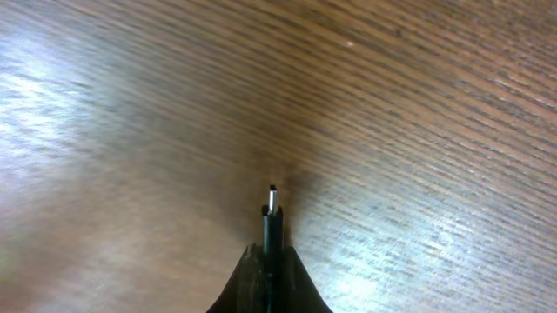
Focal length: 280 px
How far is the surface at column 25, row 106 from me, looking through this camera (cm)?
About 9.1 cm from the camera.

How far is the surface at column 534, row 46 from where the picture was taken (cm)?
Looks like 6.7 cm.

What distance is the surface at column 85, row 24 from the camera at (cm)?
The depth is 7.9 cm.

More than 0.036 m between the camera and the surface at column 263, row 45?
yep

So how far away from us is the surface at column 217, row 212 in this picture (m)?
Somewhere near 0.098 m.

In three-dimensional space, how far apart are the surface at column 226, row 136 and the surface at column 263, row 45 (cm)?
Around 2.9 cm.

